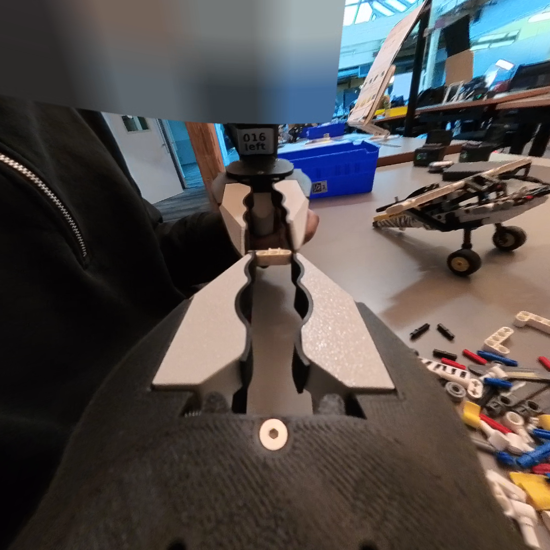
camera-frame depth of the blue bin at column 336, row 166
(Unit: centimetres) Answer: 56.6
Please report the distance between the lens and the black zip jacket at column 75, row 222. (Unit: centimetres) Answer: 19.1
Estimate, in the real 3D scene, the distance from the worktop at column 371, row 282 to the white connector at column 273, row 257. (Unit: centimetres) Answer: 19.0
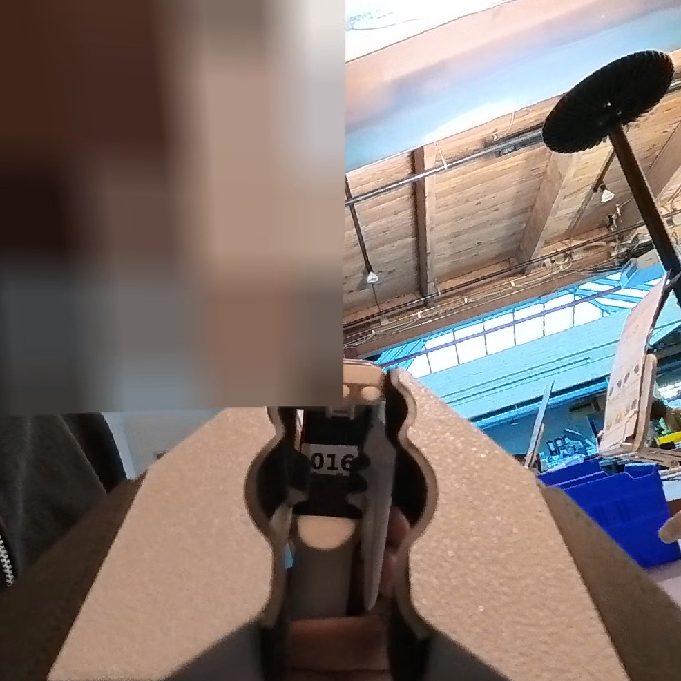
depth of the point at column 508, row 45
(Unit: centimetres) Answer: 268.2
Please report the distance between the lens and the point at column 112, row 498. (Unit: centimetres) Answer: 8.7
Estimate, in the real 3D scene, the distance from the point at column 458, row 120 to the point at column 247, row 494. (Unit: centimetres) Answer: 288.3
